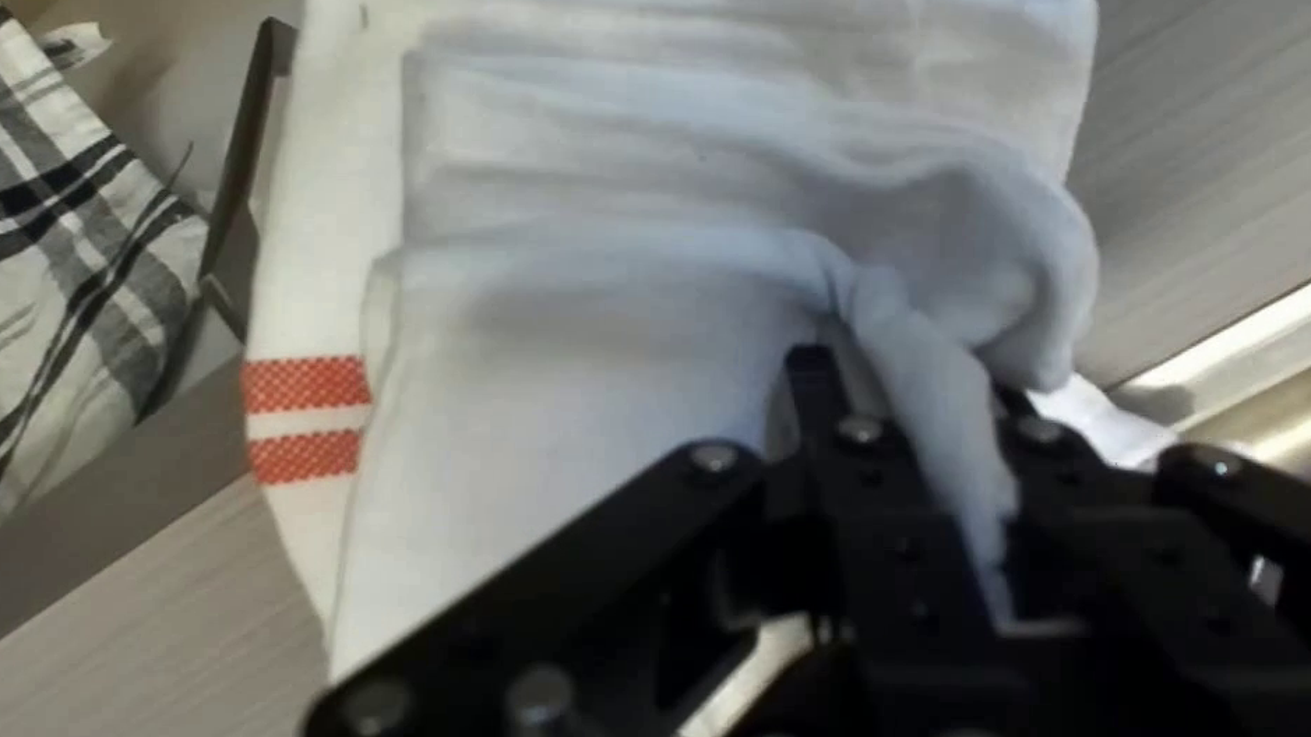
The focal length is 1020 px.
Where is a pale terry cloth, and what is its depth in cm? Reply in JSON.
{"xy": [647, 155], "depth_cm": 16.1}
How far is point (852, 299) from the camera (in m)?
0.16
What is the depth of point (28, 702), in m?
0.23
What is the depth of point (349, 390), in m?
0.17
